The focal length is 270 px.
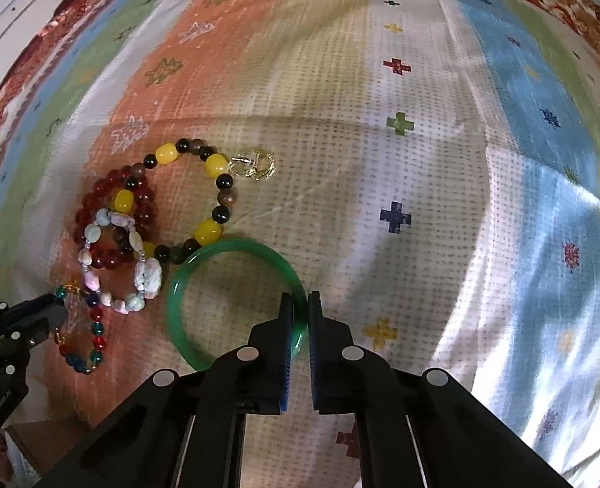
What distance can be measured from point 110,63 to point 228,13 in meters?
0.15

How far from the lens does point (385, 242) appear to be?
0.416 ft

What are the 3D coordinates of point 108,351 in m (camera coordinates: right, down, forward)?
(-0.120, 0.068, 0.128)

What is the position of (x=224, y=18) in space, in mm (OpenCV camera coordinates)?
(-76, -221, 189)

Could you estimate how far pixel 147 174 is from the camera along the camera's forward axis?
15.2cm

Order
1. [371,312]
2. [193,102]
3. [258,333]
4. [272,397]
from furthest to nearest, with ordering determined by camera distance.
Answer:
1. [193,102]
2. [371,312]
3. [258,333]
4. [272,397]

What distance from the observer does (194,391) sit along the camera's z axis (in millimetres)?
67

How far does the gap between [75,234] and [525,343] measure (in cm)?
29.7

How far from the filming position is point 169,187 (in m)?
0.15

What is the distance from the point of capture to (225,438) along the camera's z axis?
4.8cm

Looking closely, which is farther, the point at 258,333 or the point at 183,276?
the point at 183,276

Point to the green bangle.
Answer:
(235, 301)

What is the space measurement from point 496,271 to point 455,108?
105 mm

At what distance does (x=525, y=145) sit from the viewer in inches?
4.98

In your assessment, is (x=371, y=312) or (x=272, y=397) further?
(x=371, y=312)

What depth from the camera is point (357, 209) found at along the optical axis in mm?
132

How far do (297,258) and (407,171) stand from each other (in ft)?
0.24

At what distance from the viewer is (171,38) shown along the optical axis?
0.629 ft
